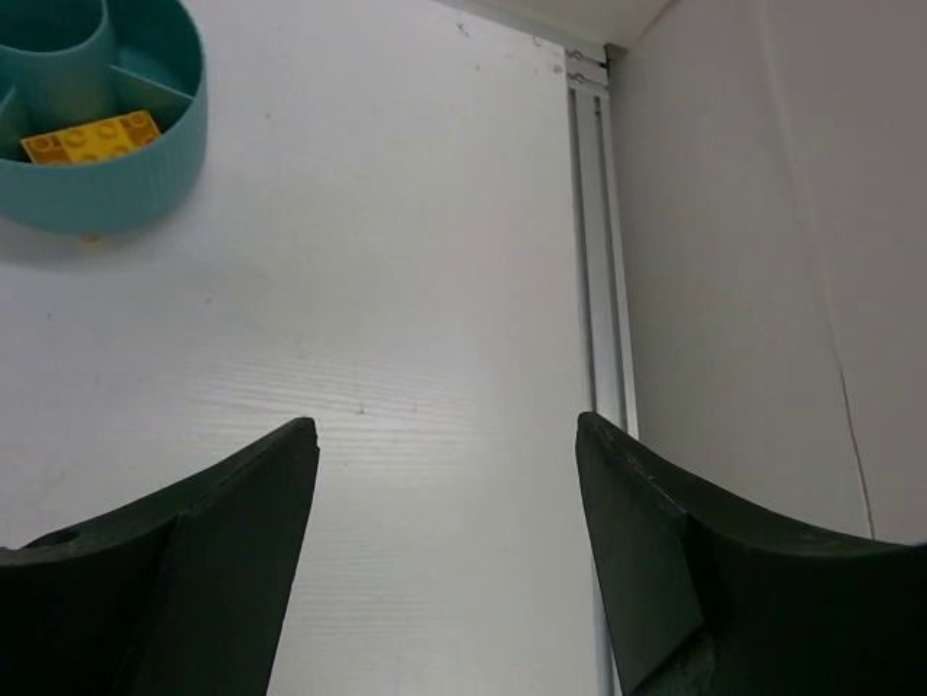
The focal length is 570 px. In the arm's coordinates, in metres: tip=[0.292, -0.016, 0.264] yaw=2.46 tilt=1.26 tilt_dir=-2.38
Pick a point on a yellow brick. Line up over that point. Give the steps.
Yellow brick: at (107, 138)
Where the gripper would land: (321, 511)
Gap right in the image ≈ -0.139 m
Gap up in the image ≈ 0.183 m
Image right, in the arm's axes = (cos(yaw), sin(yaw)) = (cos(2.46), sin(2.46)) = (-0.777, 0.630)
Image up, in the arm's axes = (-sin(yaw), cos(yaw)) = (-0.630, -0.777)
Move = gap right · image right + gap up · image up = -0.139 · (-0.777, 0.630) + 0.183 · (-0.630, -0.777) = (-0.007, -0.230) m
Target = tip + move = (0.292, -0.016) + (-0.007, -0.230) = (0.285, -0.246) m
Distance to move = √((-0.007)² + (-0.230)²) = 0.230 m
Lined up to begin with (within 0.02 m)? 0.230 ≥ 0.02, so no
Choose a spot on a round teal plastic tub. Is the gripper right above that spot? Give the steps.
Round teal plastic tub: at (81, 61)
Where the gripper would land: (321, 511)
Gap right in the image ≈ -0.146 m
Gap up in the image ≈ 0.194 m
Image right, in the arm's axes = (cos(yaw), sin(yaw)) = (cos(2.46), sin(2.46)) = (-0.777, 0.630)
Image up, in the arm's axes = (-sin(yaw), cos(yaw)) = (-0.630, -0.777)
Move = gap right · image right + gap up · image up = -0.146 · (-0.777, 0.630) + 0.194 · (-0.630, -0.777) = (-0.009, -0.243) m
Target = tip + move = (0.292, -0.016) + (-0.009, -0.243) = (0.283, -0.259) m
Distance to move = √((-0.009)² + (-0.243)²) = 0.243 m
Lined up (within 0.02 m)? 0.243 ≥ 0.02, so no
